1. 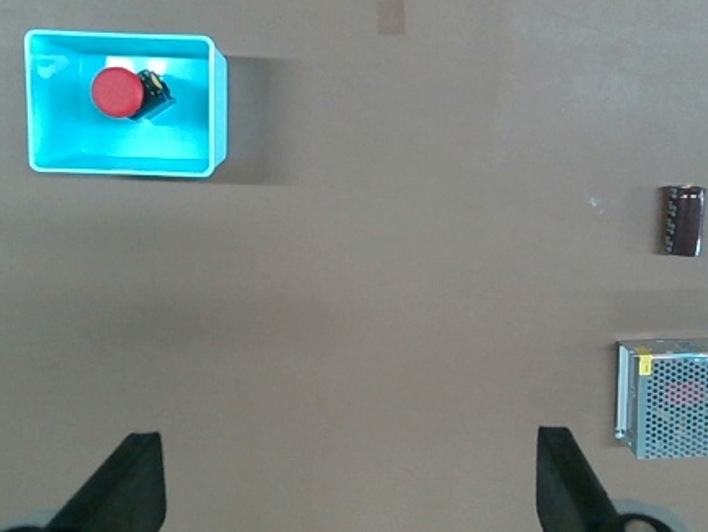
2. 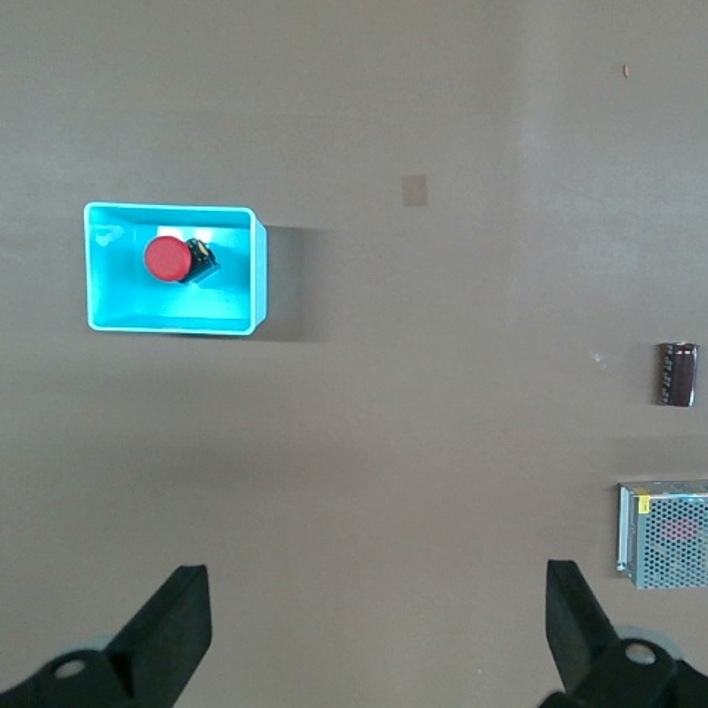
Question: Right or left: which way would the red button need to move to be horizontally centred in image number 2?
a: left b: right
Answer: b

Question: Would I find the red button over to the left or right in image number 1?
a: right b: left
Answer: b

